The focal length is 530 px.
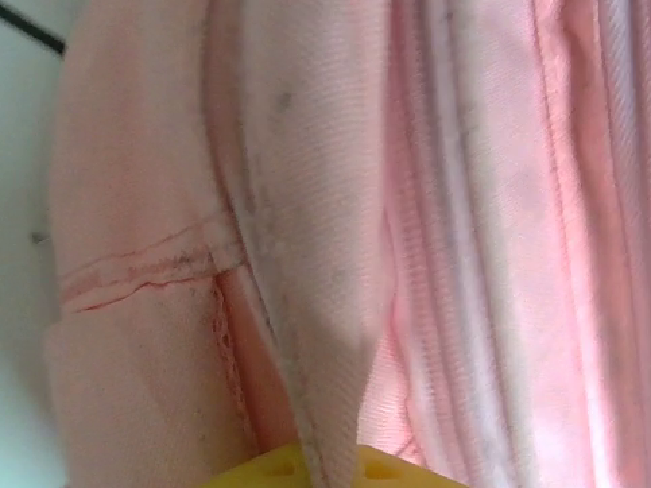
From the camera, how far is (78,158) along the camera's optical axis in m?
0.111

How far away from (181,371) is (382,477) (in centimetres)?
4.3

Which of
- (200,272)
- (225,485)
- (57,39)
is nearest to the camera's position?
(225,485)

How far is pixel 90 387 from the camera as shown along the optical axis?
0.336ft

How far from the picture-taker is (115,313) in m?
0.102

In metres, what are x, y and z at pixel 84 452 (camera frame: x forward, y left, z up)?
(0.102, 0.048, -0.041)

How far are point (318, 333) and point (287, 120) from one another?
3.3 centimetres

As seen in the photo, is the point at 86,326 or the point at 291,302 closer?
the point at 291,302

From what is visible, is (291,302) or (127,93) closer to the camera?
(291,302)

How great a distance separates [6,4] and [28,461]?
10.1cm

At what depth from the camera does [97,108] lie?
0.111m

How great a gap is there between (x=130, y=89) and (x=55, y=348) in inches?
2.14

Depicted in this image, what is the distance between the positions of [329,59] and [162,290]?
0.051 metres

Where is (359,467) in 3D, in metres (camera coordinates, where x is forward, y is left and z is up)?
(0.077, -0.005, -0.033)

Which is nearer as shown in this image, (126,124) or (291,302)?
(291,302)

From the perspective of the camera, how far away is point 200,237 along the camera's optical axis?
0.320ft

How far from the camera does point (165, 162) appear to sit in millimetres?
102

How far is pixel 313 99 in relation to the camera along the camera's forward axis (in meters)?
0.083

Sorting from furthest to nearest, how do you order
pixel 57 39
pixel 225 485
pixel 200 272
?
pixel 57 39 > pixel 200 272 > pixel 225 485

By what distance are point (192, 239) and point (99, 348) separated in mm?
29

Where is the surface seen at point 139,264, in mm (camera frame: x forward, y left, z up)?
(102, 36, -4)

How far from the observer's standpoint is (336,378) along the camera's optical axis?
0.075m

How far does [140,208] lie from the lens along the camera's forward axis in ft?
0.343
